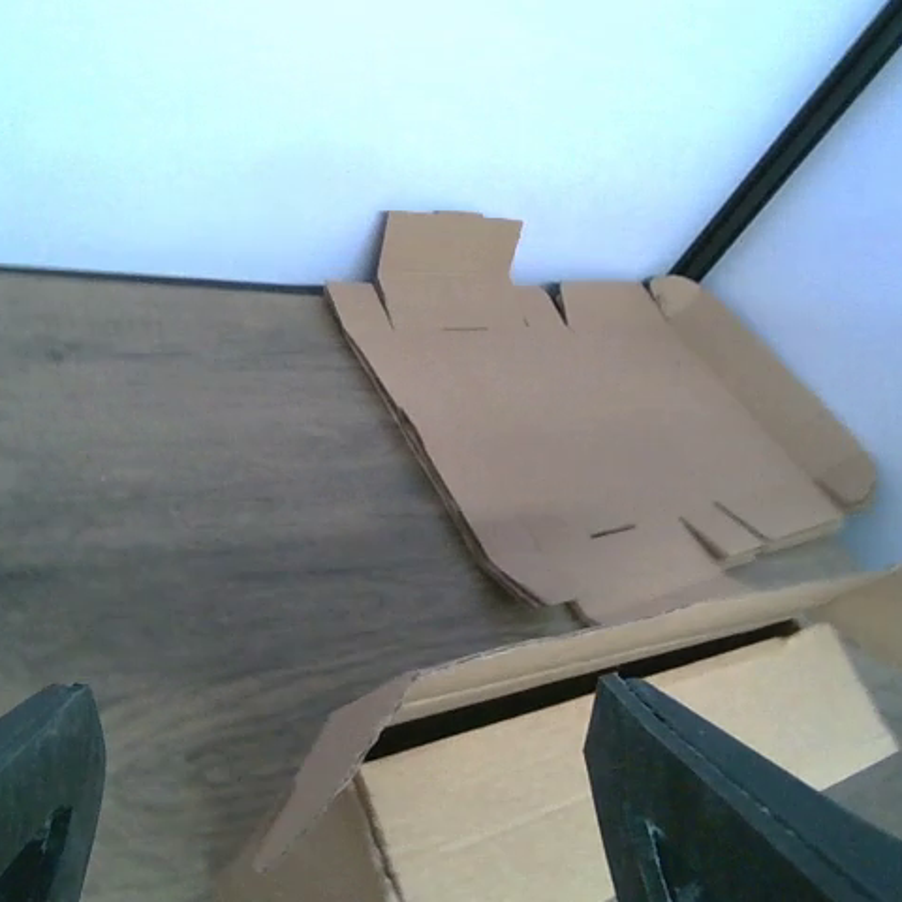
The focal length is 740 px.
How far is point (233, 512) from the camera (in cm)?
50.9
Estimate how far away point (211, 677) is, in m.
0.424
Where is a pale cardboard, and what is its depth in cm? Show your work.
Pixel: (611, 440)
Edge pixels: (388, 214), (731, 565)
Apparent size = √((731 − 388)² + (565 − 214)²) = 491 px
True size ≈ 44.9 cm
Depth = focal length × true size ÷ apparent size = 740 × 44.9 ÷ 491 = 67.7 cm
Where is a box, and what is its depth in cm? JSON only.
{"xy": [440, 790], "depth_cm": 23.0}
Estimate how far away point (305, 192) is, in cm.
66.0
